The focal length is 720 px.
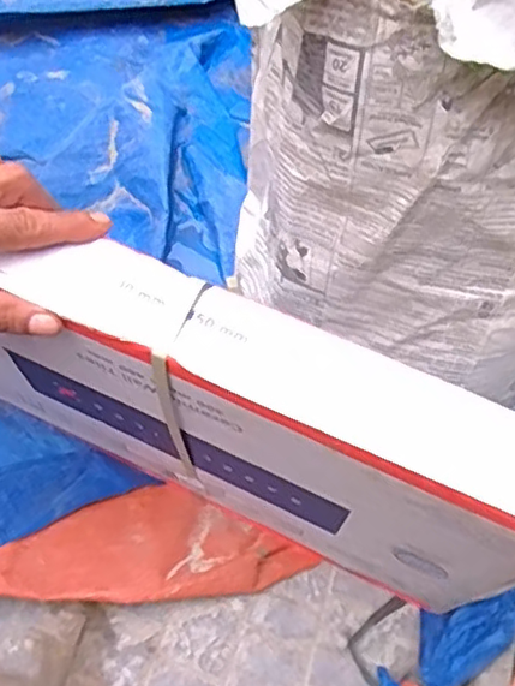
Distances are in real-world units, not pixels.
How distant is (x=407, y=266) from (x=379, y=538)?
17.9 centimetres

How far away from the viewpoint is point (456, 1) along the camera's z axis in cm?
32.3

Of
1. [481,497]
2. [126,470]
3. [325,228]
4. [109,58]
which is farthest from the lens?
[109,58]

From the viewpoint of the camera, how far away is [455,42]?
32.3cm

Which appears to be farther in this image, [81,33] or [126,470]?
[81,33]

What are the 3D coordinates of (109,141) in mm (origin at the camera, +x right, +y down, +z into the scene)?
(-160, -217, 782)

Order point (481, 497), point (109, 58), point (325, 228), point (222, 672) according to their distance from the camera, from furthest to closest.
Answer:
1. point (109, 58)
2. point (222, 672)
3. point (325, 228)
4. point (481, 497)

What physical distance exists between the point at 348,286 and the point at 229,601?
0.942ft

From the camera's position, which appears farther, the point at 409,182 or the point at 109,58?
the point at 109,58

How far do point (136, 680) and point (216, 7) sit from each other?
0.79 metres

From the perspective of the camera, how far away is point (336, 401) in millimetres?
356

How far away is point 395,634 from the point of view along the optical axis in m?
0.59

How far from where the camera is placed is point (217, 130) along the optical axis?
32.32 inches

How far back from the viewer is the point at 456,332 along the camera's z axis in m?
0.49

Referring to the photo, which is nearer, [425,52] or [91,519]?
[425,52]

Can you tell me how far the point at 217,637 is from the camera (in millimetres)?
580

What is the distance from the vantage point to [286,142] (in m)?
0.44

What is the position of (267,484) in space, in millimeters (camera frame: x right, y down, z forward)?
(6, 96, 486)

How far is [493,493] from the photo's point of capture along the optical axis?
13.20 inches

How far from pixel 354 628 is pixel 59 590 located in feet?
0.79

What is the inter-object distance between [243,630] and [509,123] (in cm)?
42.8

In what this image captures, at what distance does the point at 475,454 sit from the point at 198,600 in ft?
1.10

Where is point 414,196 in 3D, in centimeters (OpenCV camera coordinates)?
(8.7, -8.0, 40.6)
